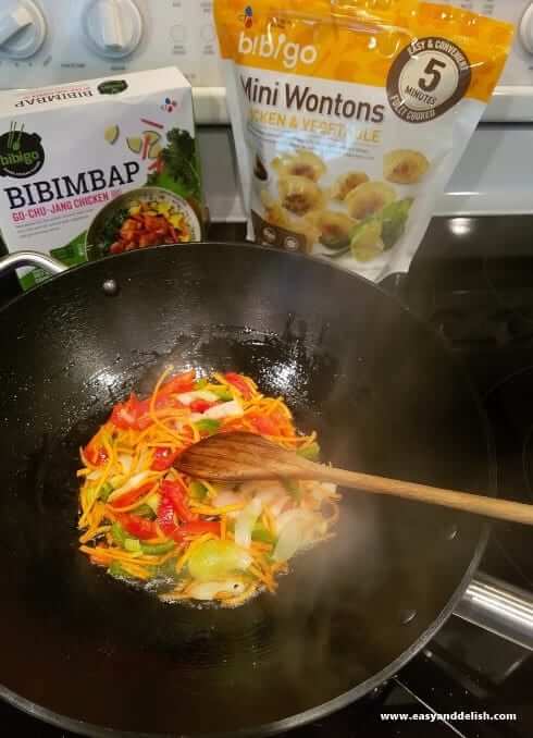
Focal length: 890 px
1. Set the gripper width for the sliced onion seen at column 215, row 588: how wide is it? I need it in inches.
It's about 0.4 inches across.
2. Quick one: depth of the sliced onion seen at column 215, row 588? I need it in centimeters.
Close to 61.0 centimeters.
